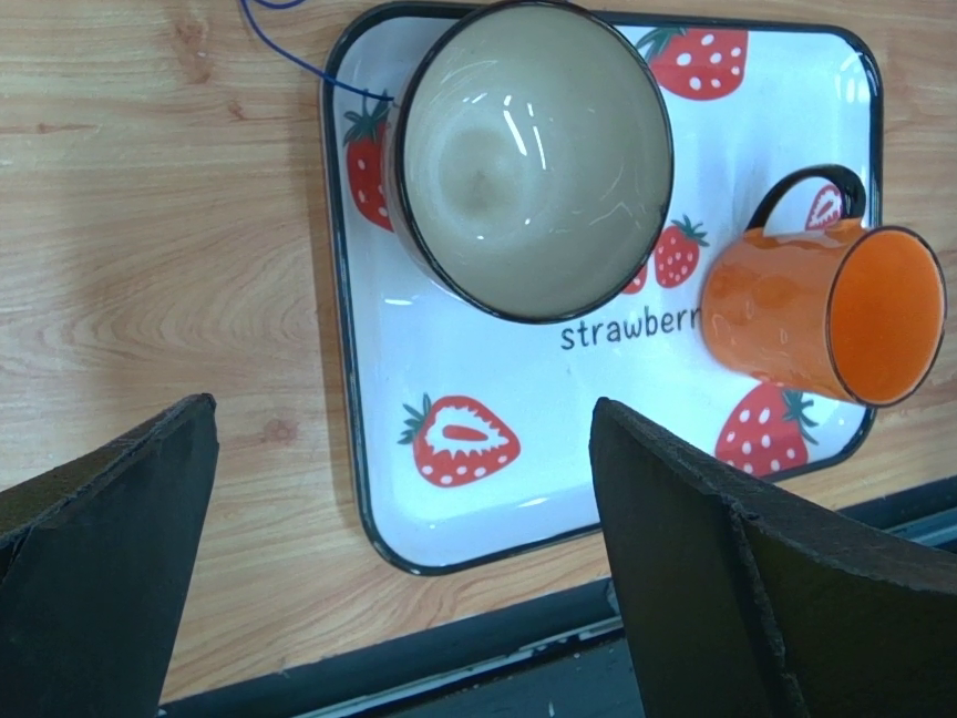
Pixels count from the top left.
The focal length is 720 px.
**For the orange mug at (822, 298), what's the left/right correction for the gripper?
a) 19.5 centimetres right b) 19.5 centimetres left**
a

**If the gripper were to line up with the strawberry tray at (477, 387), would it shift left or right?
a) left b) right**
b

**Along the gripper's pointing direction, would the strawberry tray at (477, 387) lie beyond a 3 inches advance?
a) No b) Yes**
b

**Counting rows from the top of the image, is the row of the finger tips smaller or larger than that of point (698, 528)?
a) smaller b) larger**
a

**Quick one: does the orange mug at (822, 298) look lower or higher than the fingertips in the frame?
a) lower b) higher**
b

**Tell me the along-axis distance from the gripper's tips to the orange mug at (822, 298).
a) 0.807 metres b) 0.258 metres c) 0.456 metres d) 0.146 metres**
d

